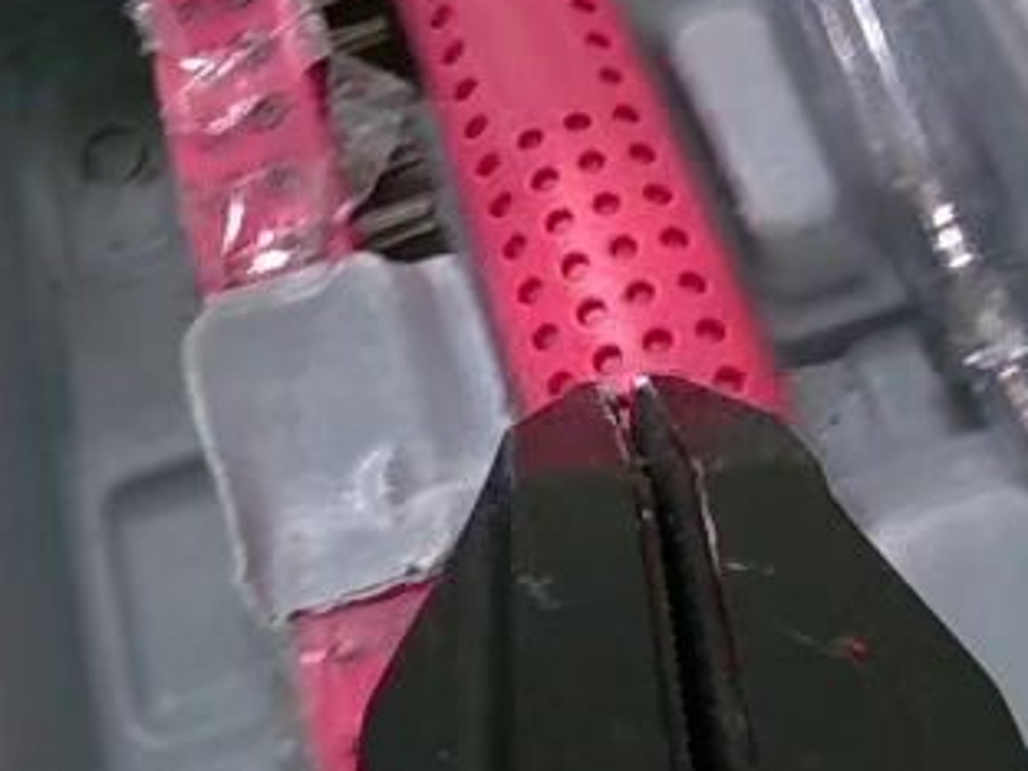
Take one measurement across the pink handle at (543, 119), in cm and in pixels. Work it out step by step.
Physical size ≈ 2.1 cm
Edges: (445, 157), (648, 80)
Size in pixels = √((648 - 445)² + (157 - 80)²) = 217 px
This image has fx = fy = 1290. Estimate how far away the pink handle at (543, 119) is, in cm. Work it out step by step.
Depth = focal length · physical size / size in pixels = 1290 · 2.1 / 217 = 12.5 cm
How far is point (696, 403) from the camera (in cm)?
9.5
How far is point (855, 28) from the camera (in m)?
0.122
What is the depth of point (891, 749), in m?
0.059
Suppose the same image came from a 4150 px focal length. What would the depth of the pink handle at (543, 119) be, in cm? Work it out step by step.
Depth = focal length · physical size / size in pixels = 4150 · 2.1 / 217 = 40.2 cm
